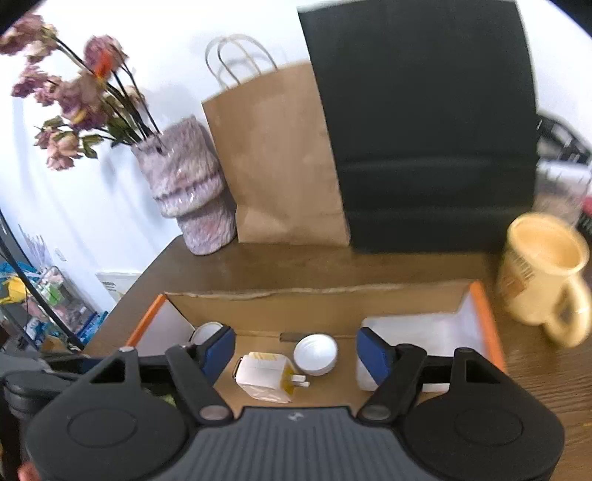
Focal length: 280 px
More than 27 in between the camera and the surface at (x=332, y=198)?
no

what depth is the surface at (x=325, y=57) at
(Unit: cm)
23.5 cm.

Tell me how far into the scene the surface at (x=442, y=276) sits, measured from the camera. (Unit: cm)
It's roughly 30.3 cm from the lens.

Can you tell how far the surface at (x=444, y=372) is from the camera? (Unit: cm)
8.1 cm, roughly.

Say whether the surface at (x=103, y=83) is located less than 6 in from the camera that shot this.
no

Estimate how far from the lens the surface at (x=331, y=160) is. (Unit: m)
Looks like 0.342 m.

